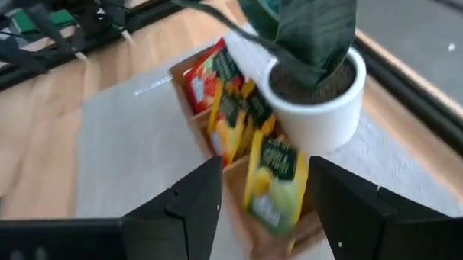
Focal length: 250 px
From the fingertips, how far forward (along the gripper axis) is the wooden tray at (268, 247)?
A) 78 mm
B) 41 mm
B
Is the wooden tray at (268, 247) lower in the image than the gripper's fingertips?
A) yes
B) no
A
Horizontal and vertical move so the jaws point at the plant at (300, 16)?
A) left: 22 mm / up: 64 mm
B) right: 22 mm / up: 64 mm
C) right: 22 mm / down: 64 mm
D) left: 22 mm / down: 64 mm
B
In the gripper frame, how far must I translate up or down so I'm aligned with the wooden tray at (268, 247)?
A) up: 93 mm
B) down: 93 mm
B
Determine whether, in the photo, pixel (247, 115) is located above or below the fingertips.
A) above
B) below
A
